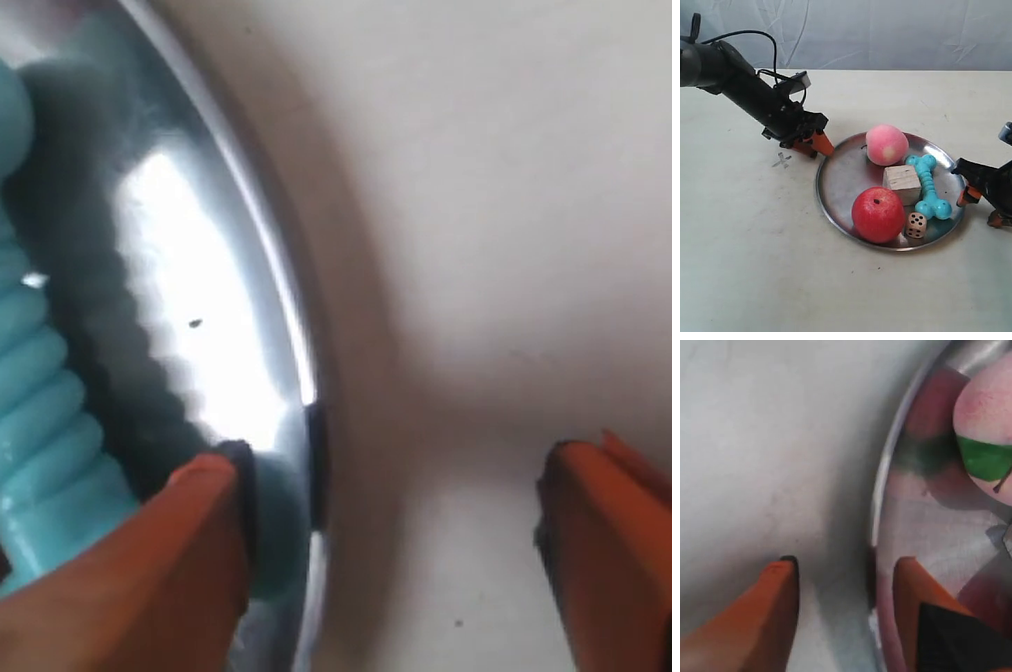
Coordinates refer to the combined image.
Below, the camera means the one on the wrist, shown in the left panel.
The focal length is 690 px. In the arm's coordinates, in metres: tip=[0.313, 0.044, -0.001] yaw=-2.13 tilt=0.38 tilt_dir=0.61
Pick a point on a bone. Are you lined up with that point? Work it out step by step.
Bone: at (32, 362)
Where the gripper would land: (428, 459)
Gap right in the image: about -0.080 m
Gap up in the image: about 0.014 m
Image right, in the arm's axes = (cos(yaw), sin(yaw)) = (cos(-2.13), sin(-2.13)) = (-0.531, -0.848)
Image up, in the arm's axes = (-sin(yaw), cos(yaw)) = (0.848, -0.531)
Move = gap right * image right + gap up * image up = -0.080 * (-0.531, -0.848) + 0.014 * (0.848, -0.531) = (0.054, 0.060) m
Goal = tip + move = (0.313, 0.044) + (0.054, 0.060) = (0.367, 0.104) m
Distance to move = sqrt(0.054^2 + 0.060^2) = 0.081 m
Lined up (within 0.02 m)? 0.081 >= 0.02, so no
